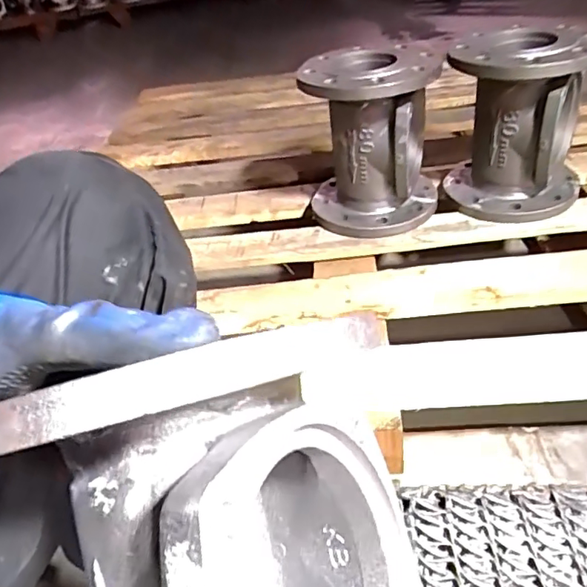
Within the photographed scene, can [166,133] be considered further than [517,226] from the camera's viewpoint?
Yes

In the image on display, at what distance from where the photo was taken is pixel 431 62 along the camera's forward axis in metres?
0.688

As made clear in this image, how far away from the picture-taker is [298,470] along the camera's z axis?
0.947 feet

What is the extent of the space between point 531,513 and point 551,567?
0.039m

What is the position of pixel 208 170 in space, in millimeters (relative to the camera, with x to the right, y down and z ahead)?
(-172, -249, 1091)

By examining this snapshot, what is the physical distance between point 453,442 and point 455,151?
22.58 inches

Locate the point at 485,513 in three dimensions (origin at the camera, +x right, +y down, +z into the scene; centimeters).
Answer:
(14.8, 16.9, 41.6)

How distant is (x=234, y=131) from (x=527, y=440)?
0.898 metres

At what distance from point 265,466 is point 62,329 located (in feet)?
0.293

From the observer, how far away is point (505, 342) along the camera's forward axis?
59.0 centimetres

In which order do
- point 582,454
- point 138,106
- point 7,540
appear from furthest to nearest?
point 138,106 → point 582,454 → point 7,540

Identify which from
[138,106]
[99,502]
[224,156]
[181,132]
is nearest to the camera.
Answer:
[99,502]

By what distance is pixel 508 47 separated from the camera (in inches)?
27.38

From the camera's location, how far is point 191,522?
0.159 meters

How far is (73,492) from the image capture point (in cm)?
22.4

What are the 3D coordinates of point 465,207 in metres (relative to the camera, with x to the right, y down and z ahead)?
(0.254, -0.127, 0.797)

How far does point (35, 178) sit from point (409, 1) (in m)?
2.112

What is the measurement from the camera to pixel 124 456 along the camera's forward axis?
8.13 inches

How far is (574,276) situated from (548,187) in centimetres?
19.7

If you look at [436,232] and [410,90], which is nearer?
[410,90]

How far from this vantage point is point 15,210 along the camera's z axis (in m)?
0.310

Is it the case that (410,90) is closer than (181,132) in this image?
Yes

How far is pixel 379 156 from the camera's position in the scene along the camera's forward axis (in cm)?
77.1
